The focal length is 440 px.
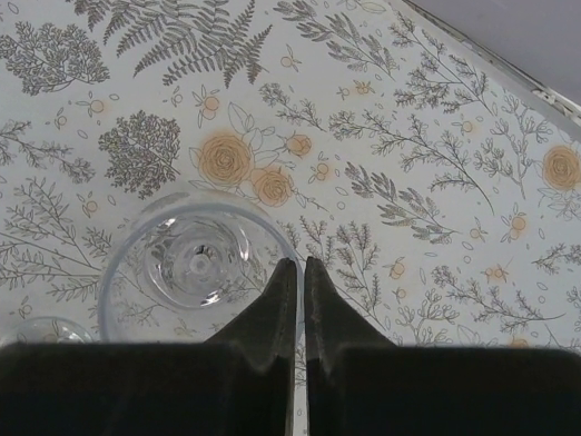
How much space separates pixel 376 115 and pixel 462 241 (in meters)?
0.127

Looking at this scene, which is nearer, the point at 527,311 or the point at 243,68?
the point at 243,68

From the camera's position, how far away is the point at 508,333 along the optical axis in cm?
36.3

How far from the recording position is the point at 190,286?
32.2 cm

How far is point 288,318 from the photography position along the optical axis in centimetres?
9.6

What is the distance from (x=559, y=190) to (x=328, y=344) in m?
0.377

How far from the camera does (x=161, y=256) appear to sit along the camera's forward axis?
31.9 centimetres

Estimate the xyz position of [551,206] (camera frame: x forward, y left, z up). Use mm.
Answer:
(371, -228, 10)

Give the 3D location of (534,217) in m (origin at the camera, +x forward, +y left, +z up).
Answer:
(0.369, -0.211, 0.000)

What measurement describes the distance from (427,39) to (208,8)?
17.9 centimetres

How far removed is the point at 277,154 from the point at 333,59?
0.291 feet

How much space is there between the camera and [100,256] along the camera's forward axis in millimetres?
317

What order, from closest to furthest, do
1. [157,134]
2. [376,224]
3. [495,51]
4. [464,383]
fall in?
[464,383] → [157,134] → [376,224] → [495,51]

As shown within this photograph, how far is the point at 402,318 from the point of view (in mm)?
349

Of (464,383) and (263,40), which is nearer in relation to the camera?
(464,383)

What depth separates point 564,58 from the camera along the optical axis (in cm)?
34.0

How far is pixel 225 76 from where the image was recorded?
13.04 inches

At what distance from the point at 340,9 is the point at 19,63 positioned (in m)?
0.240

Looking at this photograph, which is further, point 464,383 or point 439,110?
point 439,110

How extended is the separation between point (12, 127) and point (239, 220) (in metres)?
0.171

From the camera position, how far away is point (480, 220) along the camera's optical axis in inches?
14.20

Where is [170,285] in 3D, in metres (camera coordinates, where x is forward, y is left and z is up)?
(0.320, 0.086, -0.049)

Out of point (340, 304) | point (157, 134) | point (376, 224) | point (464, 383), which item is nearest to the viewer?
point (464, 383)
